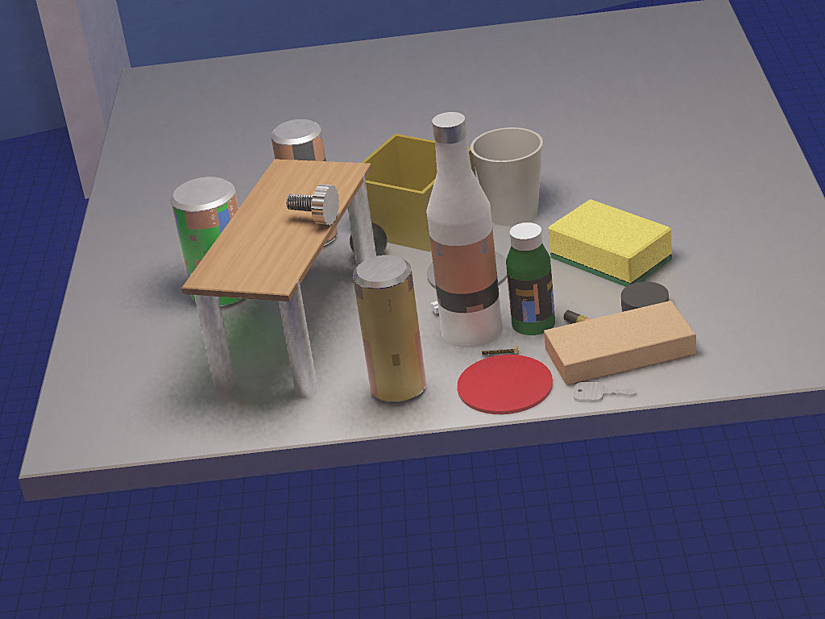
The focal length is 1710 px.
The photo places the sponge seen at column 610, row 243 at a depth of six feet.
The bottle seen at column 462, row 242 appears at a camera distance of five feet.
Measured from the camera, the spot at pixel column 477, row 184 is five feet away.
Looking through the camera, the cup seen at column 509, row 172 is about six feet away.
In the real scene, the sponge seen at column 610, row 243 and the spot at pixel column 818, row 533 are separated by four feet, point to point.
